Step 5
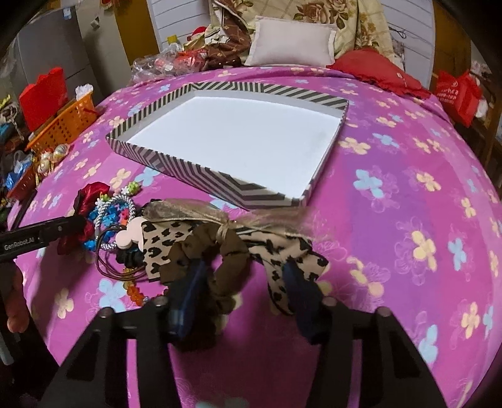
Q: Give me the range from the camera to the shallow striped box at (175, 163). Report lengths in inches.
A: About 6 inches from the camera.
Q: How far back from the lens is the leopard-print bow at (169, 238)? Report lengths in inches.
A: Maybe 5 inches.
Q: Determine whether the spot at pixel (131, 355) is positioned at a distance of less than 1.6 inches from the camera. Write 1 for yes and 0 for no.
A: 0
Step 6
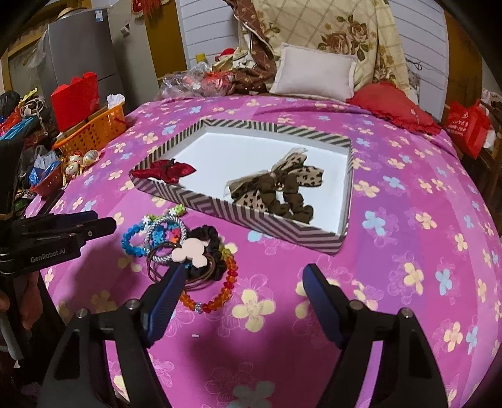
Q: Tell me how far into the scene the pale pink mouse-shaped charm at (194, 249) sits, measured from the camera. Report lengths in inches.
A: 7 inches, roughly.
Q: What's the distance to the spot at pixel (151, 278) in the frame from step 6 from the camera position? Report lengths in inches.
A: Estimated at 7 inches.
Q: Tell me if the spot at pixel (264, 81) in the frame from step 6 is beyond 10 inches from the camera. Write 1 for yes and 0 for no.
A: 1
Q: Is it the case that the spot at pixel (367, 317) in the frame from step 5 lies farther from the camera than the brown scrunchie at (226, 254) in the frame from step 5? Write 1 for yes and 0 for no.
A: 0
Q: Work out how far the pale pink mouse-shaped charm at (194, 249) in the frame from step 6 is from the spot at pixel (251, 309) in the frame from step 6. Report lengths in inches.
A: ~3 inches
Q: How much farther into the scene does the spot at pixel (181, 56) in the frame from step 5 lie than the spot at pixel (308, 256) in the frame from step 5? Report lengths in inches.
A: Approximately 23 inches.
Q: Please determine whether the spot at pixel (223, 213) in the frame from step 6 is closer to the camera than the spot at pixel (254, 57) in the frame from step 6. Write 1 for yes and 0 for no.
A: 1
